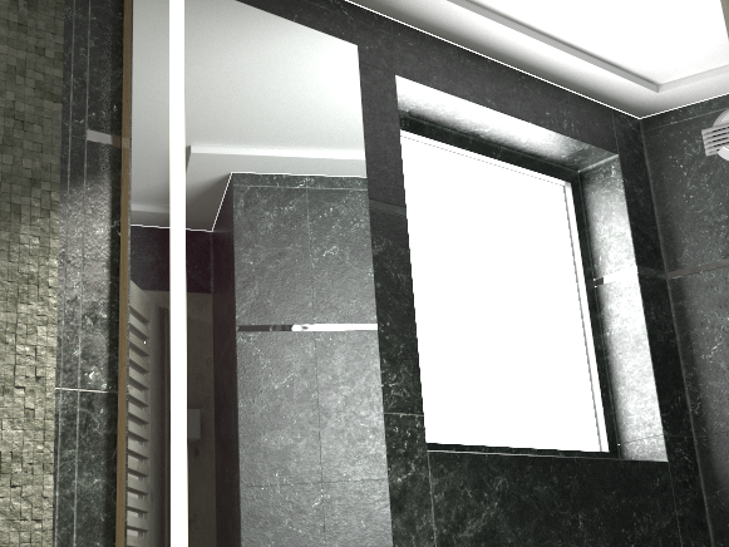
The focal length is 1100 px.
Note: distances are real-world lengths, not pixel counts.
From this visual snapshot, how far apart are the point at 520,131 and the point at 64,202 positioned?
1700 millimetres

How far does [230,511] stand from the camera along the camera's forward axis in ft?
7.67

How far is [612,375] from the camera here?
3692 millimetres

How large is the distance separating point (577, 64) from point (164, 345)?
6.00ft

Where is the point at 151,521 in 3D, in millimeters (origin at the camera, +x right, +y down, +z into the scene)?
(-412, 479, 2217)

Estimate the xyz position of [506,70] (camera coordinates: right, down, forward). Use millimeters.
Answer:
(460, -656, 3493)

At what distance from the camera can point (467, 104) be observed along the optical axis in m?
3.34

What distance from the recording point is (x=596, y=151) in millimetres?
3759

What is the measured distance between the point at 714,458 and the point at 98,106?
2.28 meters

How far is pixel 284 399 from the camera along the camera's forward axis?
2.50 metres

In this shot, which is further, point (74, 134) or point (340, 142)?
point (340, 142)

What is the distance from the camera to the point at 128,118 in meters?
2.45

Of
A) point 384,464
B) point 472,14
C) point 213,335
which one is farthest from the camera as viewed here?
point 472,14

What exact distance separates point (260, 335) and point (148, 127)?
526 mm

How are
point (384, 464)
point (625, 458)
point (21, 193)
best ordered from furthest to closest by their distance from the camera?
1. point (625, 458)
2. point (384, 464)
3. point (21, 193)

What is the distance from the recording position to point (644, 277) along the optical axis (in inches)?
145

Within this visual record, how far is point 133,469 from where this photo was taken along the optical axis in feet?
7.29

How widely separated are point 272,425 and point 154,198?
560mm

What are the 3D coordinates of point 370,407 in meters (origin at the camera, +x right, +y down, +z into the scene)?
(0.02, 0.32, 2.67)

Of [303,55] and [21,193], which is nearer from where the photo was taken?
[21,193]

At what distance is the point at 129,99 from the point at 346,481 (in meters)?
0.99

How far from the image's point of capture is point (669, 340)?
12.1 feet

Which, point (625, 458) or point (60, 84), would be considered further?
point (625, 458)
